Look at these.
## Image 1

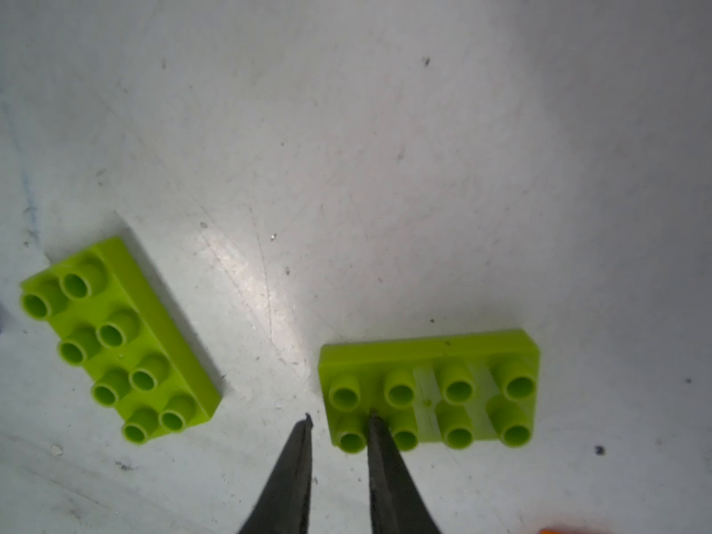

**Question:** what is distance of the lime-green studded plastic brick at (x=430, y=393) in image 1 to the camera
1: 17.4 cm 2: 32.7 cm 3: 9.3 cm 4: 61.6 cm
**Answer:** 3: 9.3 cm

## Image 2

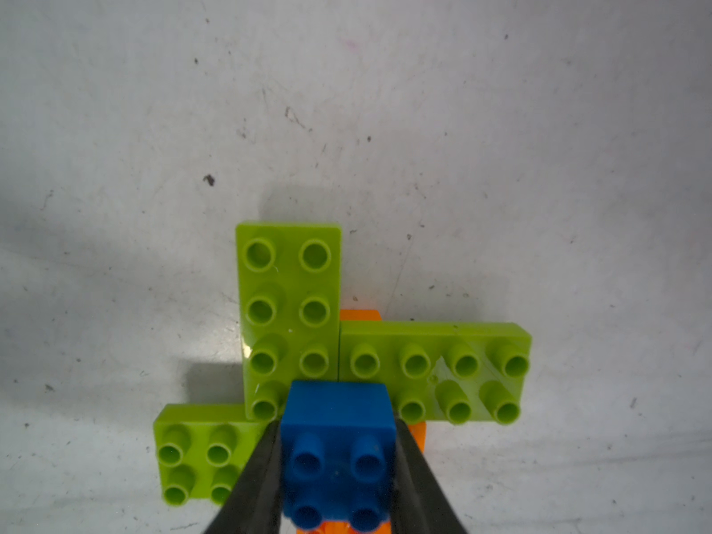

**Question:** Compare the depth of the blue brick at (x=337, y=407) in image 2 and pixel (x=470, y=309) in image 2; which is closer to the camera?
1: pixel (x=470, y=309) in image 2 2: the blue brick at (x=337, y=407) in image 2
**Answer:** 2: the blue brick at (x=337, y=407) in image 2

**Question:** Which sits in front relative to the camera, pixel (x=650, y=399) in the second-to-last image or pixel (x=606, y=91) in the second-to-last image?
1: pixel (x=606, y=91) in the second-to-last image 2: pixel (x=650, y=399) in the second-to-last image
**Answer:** 1: pixel (x=606, y=91) in the second-to-last image

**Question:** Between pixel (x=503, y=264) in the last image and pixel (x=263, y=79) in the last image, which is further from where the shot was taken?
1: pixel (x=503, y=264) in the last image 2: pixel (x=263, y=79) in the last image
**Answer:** 1: pixel (x=503, y=264) in the last image

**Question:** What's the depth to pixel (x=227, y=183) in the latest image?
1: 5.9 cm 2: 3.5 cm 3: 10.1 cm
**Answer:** 3: 10.1 cm

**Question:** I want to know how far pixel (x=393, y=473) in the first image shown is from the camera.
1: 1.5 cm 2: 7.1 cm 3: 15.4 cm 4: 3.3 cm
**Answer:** 2: 7.1 cm

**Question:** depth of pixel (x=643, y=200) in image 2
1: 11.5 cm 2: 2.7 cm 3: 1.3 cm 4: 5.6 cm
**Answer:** 1: 11.5 cm

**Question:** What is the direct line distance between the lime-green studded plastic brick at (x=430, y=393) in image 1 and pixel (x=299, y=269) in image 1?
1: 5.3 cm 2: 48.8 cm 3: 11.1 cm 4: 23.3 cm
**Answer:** 1: 5.3 cm

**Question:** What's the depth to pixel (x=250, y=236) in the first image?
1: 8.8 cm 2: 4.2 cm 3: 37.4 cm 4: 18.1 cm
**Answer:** 1: 8.8 cm

